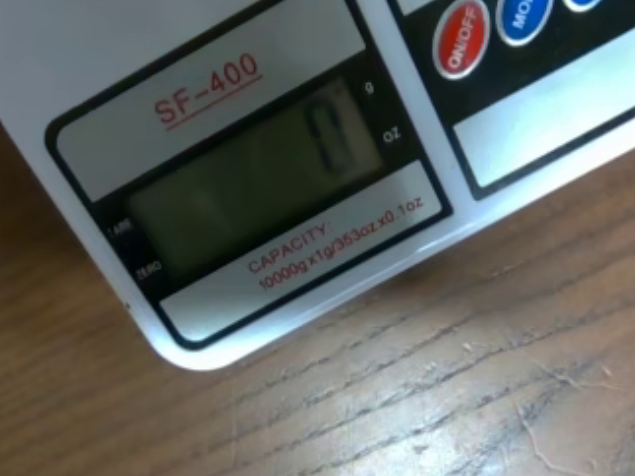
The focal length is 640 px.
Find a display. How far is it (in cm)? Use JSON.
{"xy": [219, 205], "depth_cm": 13.6}
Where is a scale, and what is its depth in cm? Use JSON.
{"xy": [280, 130], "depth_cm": 13.2}
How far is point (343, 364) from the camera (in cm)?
16.5
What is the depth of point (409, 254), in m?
0.14
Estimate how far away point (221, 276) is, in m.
0.14
